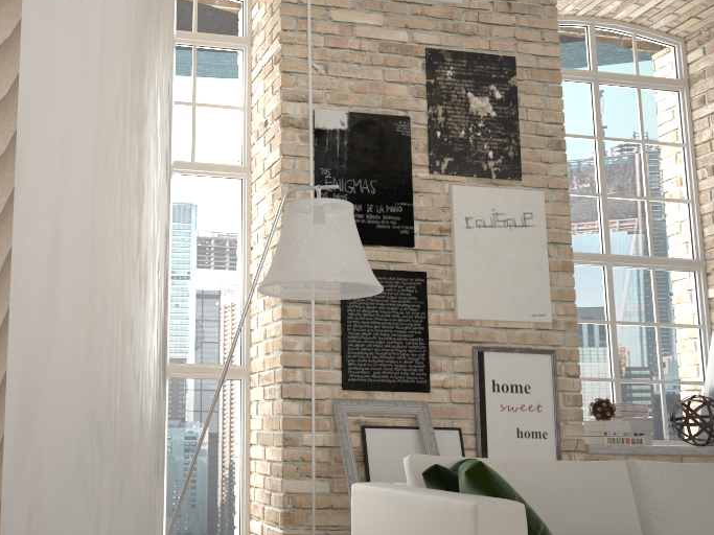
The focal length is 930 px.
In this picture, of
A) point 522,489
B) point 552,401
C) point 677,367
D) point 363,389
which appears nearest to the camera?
point 522,489

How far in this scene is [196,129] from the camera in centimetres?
586

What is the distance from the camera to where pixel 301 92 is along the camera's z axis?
540 centimetres

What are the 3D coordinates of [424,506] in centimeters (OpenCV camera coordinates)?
(23, 83, 337)

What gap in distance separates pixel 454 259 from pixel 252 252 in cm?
120

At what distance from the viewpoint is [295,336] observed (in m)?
5.15

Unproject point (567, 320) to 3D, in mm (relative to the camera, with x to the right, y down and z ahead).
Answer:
(1188, 303, 5766)

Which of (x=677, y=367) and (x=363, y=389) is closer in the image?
(x=363, y=389)

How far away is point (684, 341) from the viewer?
6886mm

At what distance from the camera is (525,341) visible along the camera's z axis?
5.65 meters

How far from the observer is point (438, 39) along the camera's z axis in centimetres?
579

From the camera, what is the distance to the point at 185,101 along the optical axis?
5858mm

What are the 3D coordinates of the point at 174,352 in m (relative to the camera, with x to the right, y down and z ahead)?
(-1.10, 0.52, 5.57)

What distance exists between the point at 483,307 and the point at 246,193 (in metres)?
1.59

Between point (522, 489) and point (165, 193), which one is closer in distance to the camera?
point (165, 193)

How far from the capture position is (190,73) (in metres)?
5.91

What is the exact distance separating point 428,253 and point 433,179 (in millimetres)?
447

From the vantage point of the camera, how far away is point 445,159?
5.65 m

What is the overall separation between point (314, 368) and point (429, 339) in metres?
0.71

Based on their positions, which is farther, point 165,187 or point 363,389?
point 363,389

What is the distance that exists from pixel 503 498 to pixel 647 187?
171 inches

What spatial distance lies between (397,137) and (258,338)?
1.43 m

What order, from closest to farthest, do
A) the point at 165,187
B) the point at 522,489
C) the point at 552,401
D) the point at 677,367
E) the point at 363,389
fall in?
the point at 165,187, the point at 522,489, the point at 363,389, the point at 552,401, the point at 677,367
